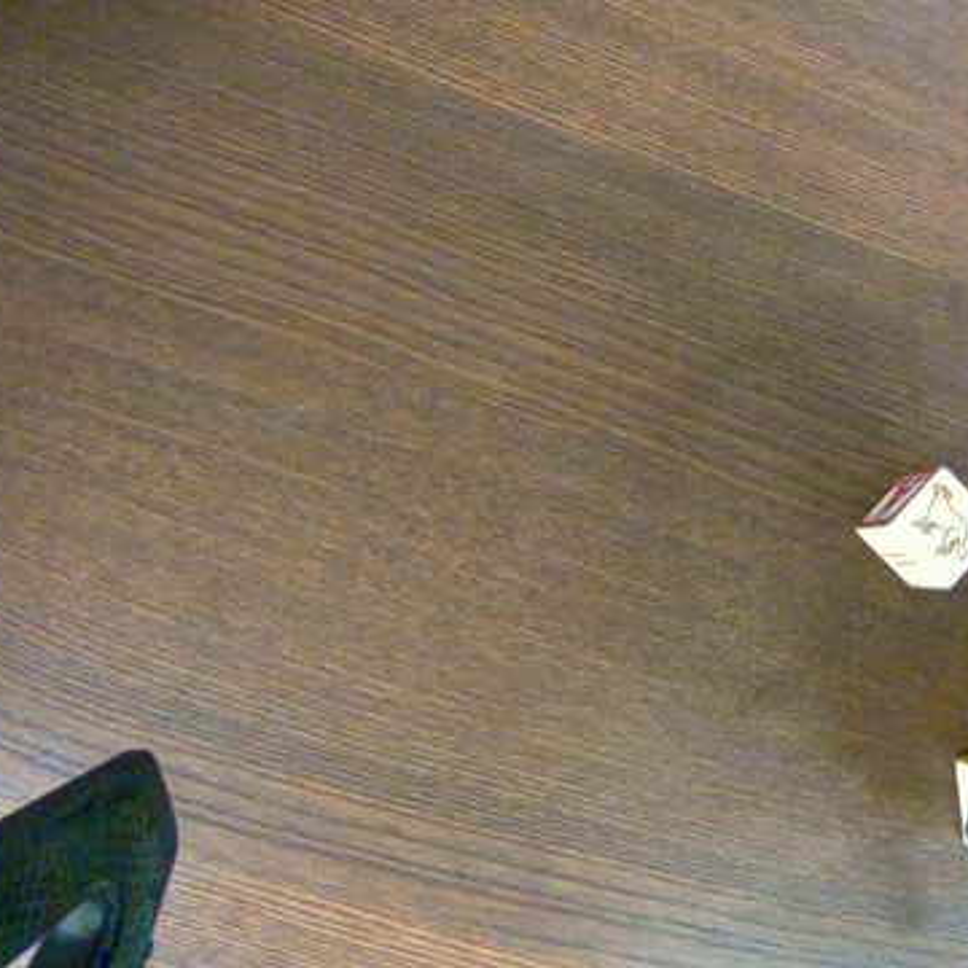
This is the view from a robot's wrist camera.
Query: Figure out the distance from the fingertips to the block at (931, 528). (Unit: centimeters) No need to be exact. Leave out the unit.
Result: 23
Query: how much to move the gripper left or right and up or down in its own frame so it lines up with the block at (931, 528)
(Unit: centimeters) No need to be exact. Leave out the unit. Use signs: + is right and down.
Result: [11, 7]
